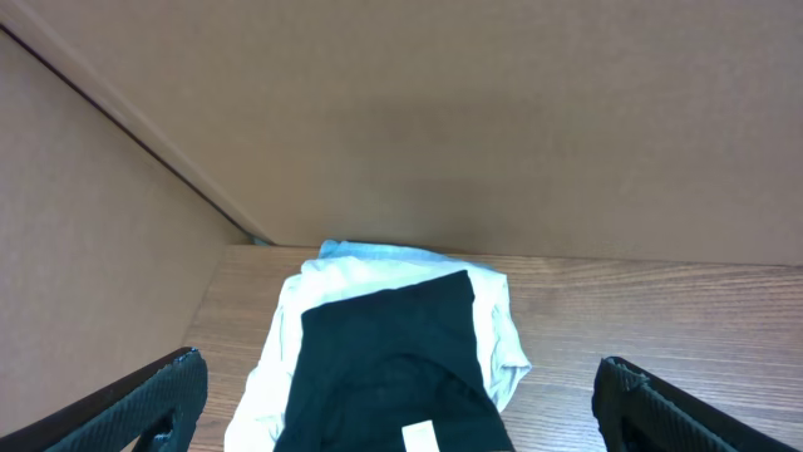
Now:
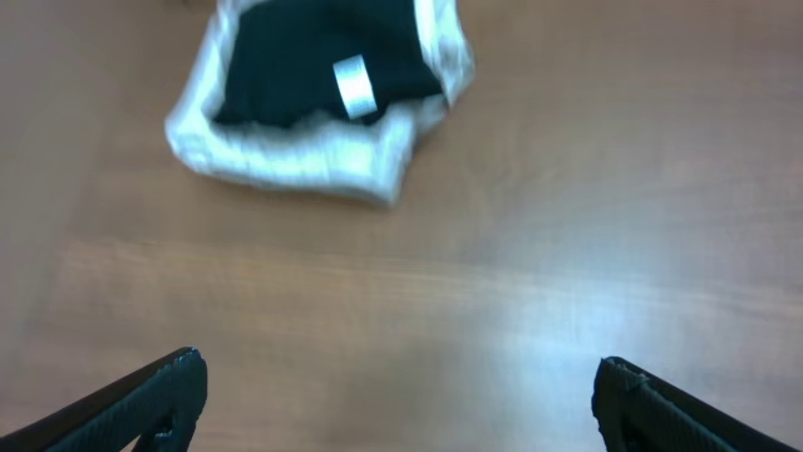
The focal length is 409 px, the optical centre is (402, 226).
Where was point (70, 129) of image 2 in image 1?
hidden
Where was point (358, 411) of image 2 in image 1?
out of view
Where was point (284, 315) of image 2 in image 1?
out of view
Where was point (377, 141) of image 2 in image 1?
out of view
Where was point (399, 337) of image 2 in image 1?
out of view
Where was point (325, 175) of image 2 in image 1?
out of view
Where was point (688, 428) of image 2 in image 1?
on the gripper
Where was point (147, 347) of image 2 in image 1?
out of view
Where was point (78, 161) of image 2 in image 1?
hidden
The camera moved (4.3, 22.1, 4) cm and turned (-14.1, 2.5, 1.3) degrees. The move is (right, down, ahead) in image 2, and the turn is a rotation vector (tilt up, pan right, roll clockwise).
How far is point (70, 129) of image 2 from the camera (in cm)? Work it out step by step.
Same point in image 1: hidden, so can't triangulate
Depth: about 52.7 cm
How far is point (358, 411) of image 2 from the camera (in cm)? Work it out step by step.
Same point in image 1: out of view, so can't triangulate
Depth: about 35.6 cm
